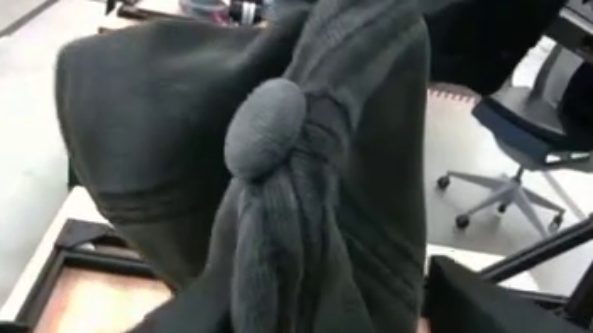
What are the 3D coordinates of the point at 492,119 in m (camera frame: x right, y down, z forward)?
(0.968, -0.231, 2.716)

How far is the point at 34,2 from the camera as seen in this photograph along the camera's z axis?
13.593 feet

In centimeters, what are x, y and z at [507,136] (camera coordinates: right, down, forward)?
(101.2, -14.3, 263.0)

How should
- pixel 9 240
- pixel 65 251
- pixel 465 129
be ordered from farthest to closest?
pixel 465 129 → pixel 9 240 → pixel 65 251

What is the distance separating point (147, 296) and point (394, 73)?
640 millimetres

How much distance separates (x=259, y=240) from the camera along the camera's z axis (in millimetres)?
84

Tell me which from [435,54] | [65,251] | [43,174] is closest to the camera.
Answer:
[435,54]

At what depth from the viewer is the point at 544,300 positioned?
0.82 meters

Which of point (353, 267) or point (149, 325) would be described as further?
point (353, 267)

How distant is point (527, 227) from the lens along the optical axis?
2.84m

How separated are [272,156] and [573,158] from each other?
2.81 m

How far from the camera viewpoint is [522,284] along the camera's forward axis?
87.3 centimetres

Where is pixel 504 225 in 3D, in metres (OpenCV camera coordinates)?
(1.065, 0.306, 2.790)

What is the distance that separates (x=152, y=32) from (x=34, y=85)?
3235 mm

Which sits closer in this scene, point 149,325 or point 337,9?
point 149,325

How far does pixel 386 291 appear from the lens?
0.10m

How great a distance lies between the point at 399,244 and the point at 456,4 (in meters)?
0.10

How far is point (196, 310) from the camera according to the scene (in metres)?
0.08

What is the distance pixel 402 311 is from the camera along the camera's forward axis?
0.10 meters

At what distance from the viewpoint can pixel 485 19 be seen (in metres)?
0.18

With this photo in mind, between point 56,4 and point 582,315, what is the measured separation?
14.493 ft

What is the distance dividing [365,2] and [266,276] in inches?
2.09
